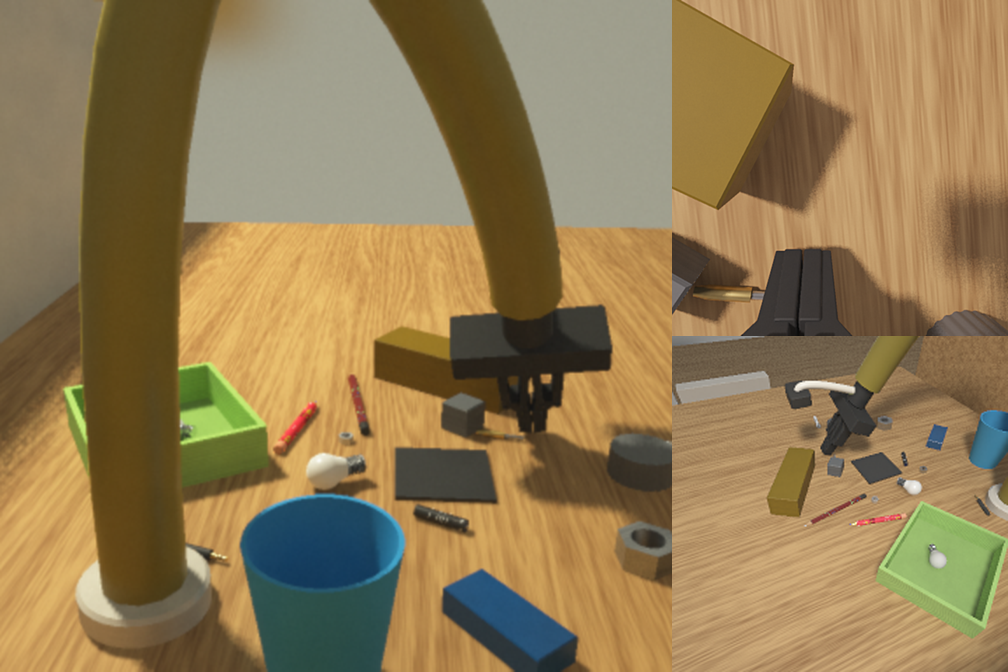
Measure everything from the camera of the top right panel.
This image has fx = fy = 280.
Give me the difference in range between the spot at (943, 138) and the spot at (687, 243), the first being farther.
A: 12 millimetres
B: 7 millimetres
C: 23 millimetres
C
is the spot at (951, 265) nearer to camera compared to the plug seen at (727, 293)
A: No
B: Yes
A
How far back from the lens is the spot at (902, 281)?
A: 92 millimetres
B: 272 millimetres
C: 158 millimetres
D: 53 millimetres
C
depth from camera for the spot at (913, 166)
A: 156 millimetres
B: 83 millimetres
A
what depth is the spot at (833, 154) at
A: 147 millimetres
B: 256 millimetres
A
What distance is the spot at (918, 317) from the camera at?
A: 318 millimetres
B: 161 millimetres
B
